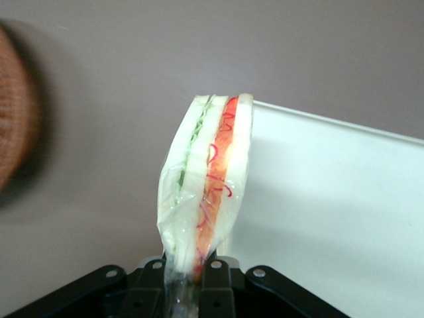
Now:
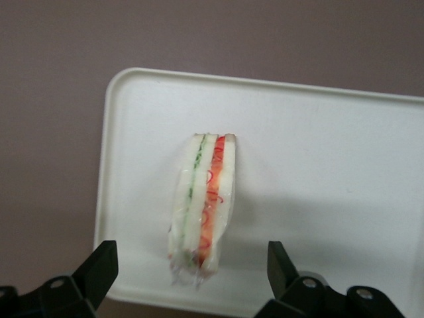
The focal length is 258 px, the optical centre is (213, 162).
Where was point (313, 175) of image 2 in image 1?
[383, 207]
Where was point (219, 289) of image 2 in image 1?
hidden
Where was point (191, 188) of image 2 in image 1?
moved
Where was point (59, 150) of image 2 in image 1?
hidden
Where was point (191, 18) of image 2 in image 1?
[299, 59]
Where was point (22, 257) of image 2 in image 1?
[123, 241]
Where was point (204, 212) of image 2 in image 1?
moved
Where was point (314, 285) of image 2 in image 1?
on the gripper
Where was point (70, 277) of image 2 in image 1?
on the gripper
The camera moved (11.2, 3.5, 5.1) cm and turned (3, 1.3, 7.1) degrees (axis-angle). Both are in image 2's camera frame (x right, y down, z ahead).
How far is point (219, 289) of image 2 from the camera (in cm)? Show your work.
Match in image 1: hidden, so can't triangulate
Depth ≈ 30.3 cm
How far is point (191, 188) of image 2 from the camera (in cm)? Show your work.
Match in image 1: it moved, so can't triangulate
Depth ≈ 23.0 cm
